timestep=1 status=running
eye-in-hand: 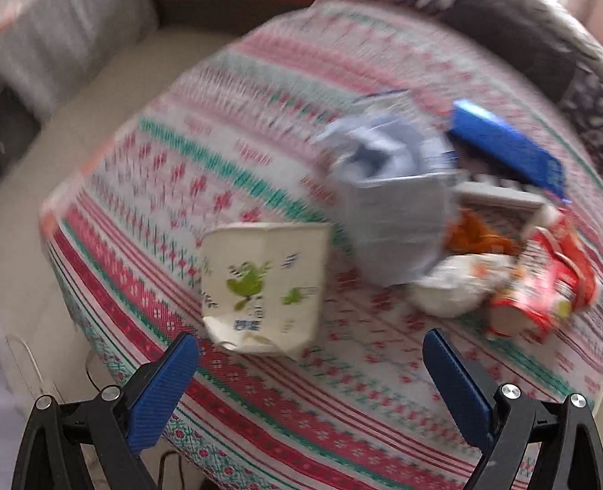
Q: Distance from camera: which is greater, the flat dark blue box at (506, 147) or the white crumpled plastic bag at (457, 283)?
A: the flat dark blue box
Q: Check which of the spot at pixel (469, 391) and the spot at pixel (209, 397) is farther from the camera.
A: the spot at pixel (209, 397)
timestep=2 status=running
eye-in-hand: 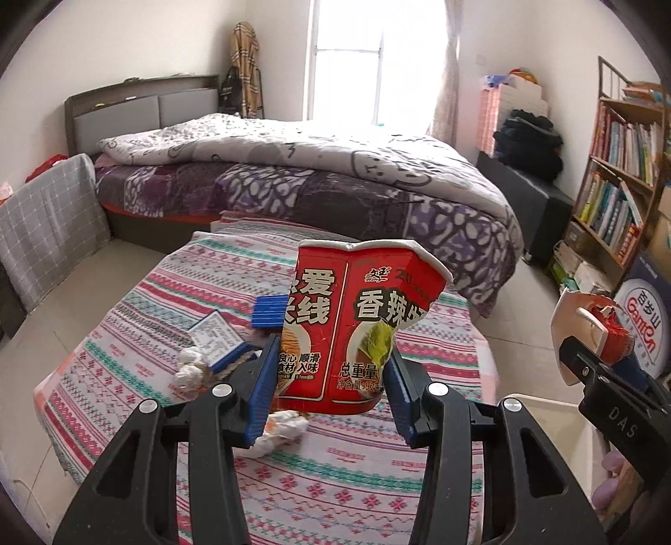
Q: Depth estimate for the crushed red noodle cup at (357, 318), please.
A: approx. 10.9 cm
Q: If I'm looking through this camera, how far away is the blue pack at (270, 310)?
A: approx. 33.8 cm
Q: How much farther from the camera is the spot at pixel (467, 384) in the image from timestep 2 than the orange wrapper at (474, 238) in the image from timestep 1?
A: 12.0 cm
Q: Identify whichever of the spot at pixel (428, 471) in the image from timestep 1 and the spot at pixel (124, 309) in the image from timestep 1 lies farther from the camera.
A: the spot at pixel (124, 309) in the image from timestep 1
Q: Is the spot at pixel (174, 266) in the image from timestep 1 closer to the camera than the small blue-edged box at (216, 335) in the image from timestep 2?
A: yes
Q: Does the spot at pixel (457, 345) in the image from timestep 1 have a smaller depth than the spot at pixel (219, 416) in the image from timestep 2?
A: no
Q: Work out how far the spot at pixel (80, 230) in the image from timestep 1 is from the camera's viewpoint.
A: approx. 20.6 cm
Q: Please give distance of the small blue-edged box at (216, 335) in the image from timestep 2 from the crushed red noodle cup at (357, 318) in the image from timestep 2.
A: approx. 26.0 cm
